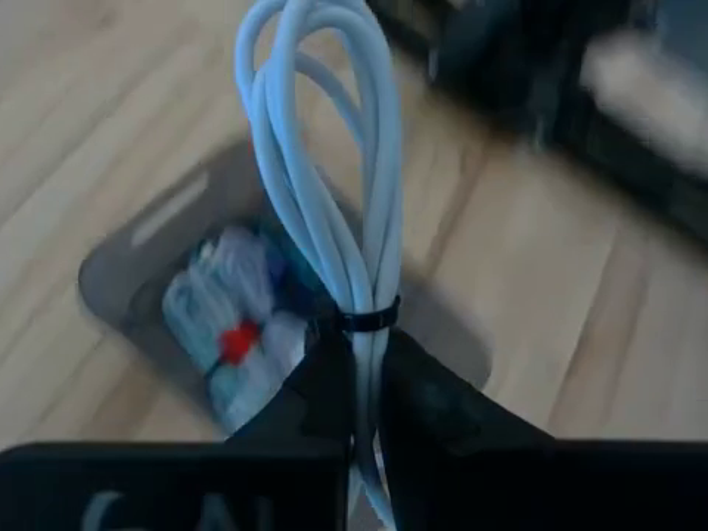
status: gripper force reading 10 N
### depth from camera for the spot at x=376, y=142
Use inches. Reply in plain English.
3.7 inches or so.

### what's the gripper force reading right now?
the gripper force reading is 10 N.

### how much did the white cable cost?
i can't tell the cable's price from a photo.

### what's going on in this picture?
a black gripper is holding a looped white cable fastened with a black tie, above a blurry grey container of other bundled items on a wooden surface.

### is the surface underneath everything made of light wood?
yes, it's a pale wood surface with visible grain.

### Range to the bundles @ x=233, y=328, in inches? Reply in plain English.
It's about 11.0 inches away.

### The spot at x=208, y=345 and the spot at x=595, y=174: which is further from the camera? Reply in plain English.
I think the spot at x=595, y=174.

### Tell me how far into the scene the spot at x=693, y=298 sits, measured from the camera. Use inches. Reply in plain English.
The camera is 17.3 inches from the spot at x=693, y=298.

